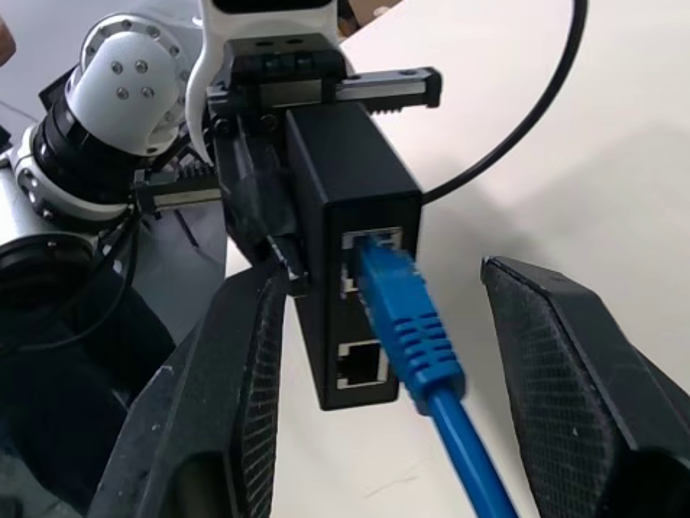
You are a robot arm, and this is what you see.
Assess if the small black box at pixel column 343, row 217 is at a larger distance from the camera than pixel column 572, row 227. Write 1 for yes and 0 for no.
0
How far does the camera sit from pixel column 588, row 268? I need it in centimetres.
24.2 centimetres
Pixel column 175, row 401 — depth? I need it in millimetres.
63 millimetres
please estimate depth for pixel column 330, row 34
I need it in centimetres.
18.0 centimetres
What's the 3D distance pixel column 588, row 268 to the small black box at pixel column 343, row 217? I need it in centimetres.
17.0 centimetres
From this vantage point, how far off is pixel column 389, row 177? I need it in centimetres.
11.3 centimetres
